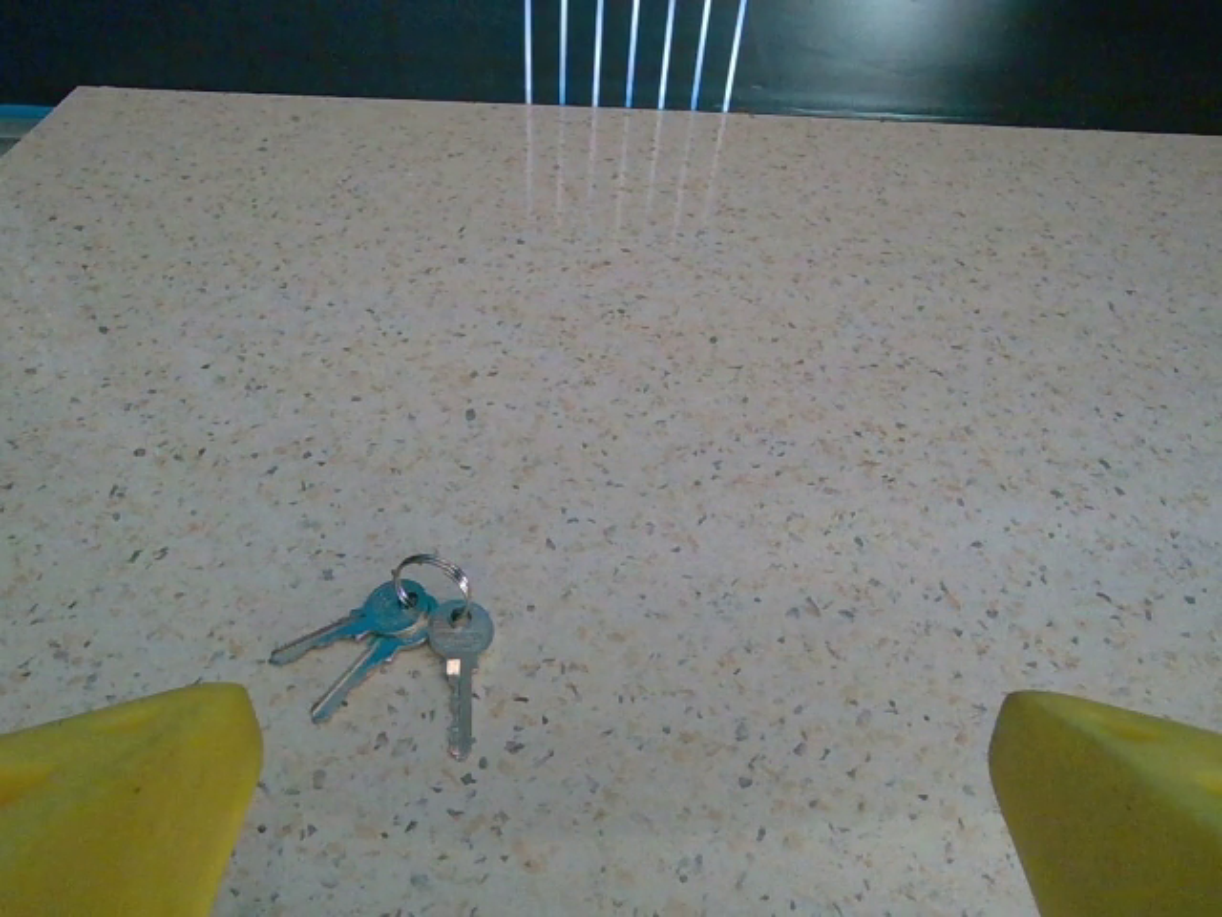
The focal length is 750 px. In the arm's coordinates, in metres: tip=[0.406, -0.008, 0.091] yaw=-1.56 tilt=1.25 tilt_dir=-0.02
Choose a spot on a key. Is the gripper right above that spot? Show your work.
Key: at (461, 635)
Going straight down, the gripper lands at: (587, 901)
Offset right in the image ≈ -0.034 m
Offset up in the image ≈ 0.058 m
Image right, in the arm's axes = (cos(yaw), sin(yaw)) = (cos(-1.56), sin(-1.56)) = (0.011, -1.000)
Image up, in the arm's axes = (-sin(yaw), cos(yaw)) = (1.000, 0.011)
Move = offset right × image right + offset up × image up = -0.034 × (0.011, -1.000) + 0.058 × (1.000, 0.011) = (0.058, 0.035) m
New position = tip + move = (0.406, -0.008) + (0.058, 0.035) = (0.464, 0.027) m
Length of the move = √(0.058² + 0.035²) = 0.068 m
Lined up (within 0.02 m)? 0.068 ≥ 0.02, so no
